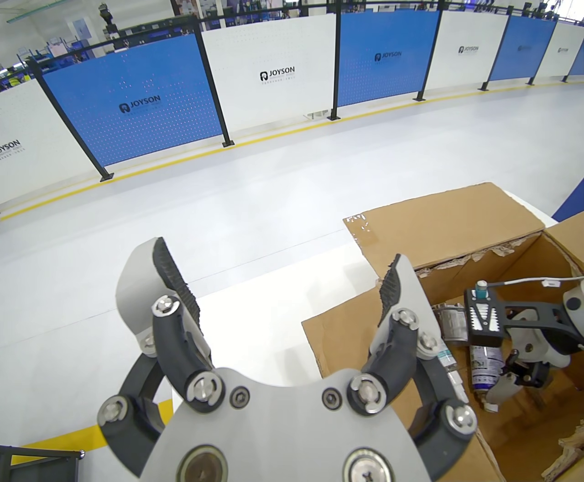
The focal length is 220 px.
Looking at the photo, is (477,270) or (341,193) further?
(341,193)

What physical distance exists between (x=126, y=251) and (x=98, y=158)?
1.486 meters

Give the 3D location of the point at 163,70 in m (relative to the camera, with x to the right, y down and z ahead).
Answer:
(-1.158, -1.699, 2.004)

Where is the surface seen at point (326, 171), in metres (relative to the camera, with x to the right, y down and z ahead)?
(0.401, -0.691, 2.034)

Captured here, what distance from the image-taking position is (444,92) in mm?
3158

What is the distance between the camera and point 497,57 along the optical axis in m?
2.939

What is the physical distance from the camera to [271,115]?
260.6 centimetres

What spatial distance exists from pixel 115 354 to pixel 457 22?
16.005 feet

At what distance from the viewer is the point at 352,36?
2306 millimetres

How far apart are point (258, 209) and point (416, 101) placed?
3070 mm

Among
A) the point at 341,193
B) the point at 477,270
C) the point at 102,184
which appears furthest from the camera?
the point at 102,184

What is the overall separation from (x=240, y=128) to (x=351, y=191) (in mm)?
1644

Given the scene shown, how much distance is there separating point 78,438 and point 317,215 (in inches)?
71.40

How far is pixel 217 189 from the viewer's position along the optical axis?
2030mm

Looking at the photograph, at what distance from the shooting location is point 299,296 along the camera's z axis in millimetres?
456

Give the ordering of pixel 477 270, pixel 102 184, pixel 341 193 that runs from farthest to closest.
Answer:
1. pixel 102 184
2. pixel 341 193
3. pixel 477 270

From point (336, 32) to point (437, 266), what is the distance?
307.0 centimetres

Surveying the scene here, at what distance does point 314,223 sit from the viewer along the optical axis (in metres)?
1.606

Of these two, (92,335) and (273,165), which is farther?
(273,165)

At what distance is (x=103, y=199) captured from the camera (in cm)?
215.4

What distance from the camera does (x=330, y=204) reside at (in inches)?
67.94

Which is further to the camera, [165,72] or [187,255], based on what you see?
[165,72]

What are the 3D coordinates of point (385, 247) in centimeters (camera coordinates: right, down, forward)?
(14.6, 0.2, 31.3)
